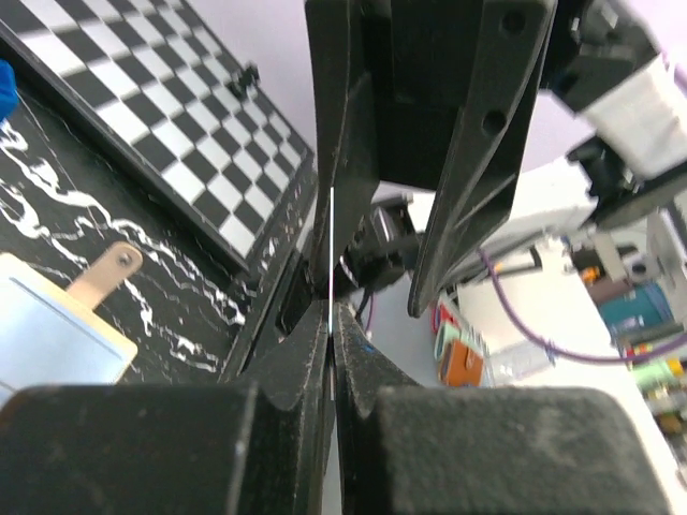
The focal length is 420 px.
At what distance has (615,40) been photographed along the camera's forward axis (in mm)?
240

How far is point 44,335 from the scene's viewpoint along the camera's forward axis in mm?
253

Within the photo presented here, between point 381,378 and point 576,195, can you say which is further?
point 576,195

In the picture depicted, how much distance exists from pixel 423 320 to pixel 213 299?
0.463 metres

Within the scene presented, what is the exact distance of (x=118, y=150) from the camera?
1.150 feet

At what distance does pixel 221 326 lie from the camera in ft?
1.239

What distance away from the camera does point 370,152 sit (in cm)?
21.1

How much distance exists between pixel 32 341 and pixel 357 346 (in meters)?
0.238

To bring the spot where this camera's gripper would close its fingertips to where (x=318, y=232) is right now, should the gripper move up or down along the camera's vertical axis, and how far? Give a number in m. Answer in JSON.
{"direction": "up", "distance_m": 0.031}

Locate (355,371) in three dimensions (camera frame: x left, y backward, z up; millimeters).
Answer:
(-4, -84, -22)

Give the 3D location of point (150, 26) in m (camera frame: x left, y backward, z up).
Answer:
(0.209, -0.469, 0.265)

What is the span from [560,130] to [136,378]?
658 mm

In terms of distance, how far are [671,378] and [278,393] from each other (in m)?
2.739

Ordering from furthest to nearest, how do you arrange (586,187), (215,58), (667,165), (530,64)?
(215,58) > (586,187) > (667,165) > (530,64)

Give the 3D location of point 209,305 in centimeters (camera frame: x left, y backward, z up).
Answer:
(11.3, -37.8, -4.0)

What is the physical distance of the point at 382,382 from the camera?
0.079m

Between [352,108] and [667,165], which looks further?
[667,165]

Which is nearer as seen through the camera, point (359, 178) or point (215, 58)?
point (359, 178)

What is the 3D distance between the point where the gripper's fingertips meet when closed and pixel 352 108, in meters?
0.090

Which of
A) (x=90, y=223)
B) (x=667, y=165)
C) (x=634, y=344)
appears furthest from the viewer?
(x=634, y=344)

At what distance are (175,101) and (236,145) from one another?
82 millimetres

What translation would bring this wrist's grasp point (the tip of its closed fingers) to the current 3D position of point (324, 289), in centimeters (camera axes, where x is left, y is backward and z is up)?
(1.1, -35.0, -1.5)

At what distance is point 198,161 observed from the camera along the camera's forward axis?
1.392 feet

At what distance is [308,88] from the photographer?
65.2cm

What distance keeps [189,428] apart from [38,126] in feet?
1.263

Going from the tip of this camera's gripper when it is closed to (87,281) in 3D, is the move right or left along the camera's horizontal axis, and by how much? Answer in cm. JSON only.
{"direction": "left", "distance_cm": 16.8}

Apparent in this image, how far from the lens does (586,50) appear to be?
0.234 metres
